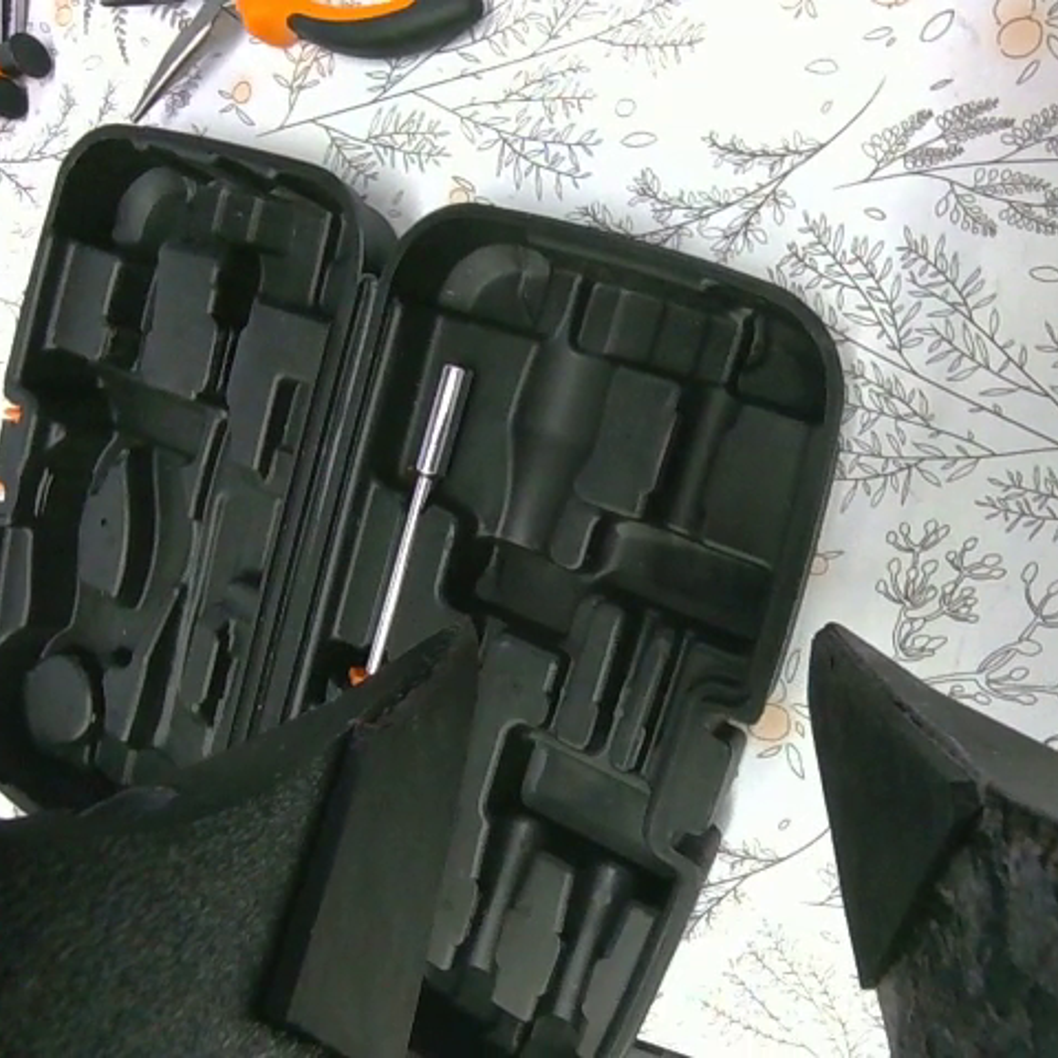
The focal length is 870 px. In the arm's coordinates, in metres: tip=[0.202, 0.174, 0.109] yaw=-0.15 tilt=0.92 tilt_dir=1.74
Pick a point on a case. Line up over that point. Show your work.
Case: pixel (232, 340)
Where the gripper would land: (760, 606)
Offset right in the image ≈ -0.182 m
Offset up in the image ≈ 0.083 m
Image right, in the arm's axes = (cos(yaw), sin(yaw)) = (cos(-0.15), sin(-0.15)) = (0.989, -0.149)
Image up, in the arm's axes = (-sin(yaw), cos(yaw)) = (0.149, 0.989)
Move = offset right × image right + offset up × image up = -0.182 × (0.989, -0.149) + 0.083 × (0.149, 0.989) = (-0.168, 0.109) m
Target = tip + move = (0.202, 0.174) + (-0.168, 0.109) = (0.034, 0.283) m
Length of the move = √((-0.168)² + 0.109²) = 0.200 m
Lined up to begin with (within 0.02 m)? 0.200 ≥ 0.02, so no
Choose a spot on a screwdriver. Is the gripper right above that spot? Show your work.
Screwdriver: pixel (448, 402)
Where the gripper would land: (760, 606)
Offset right in the image ≈ -0.096 m
Offset up in the image ≈ 0.057 m
Image right, in the arm's axes = (cos(yaw), sin(yaw)) = (cos(-0.15), sin(-0.15)) = (0.989, -0.149)
Image up, in the arm's axes = (-sin(yaw), cos(yaw)) = (0.149, 0.989)
Move = offset right × image right + offset up × image up = -0.096 × (0.989, -0.149) + 0.057 × (0.149, 0.989) = (-0.086, 0.071) m
Target = tip + move = (0.202, 0.174) + (-0.086, 0.071) = (0.116, 0.245) m
Length of the move = √((-0.086)² + 0.071²) = 0.112 m
Lined up (within 0.02 m)? 0.112 ≥ 0.02, so no
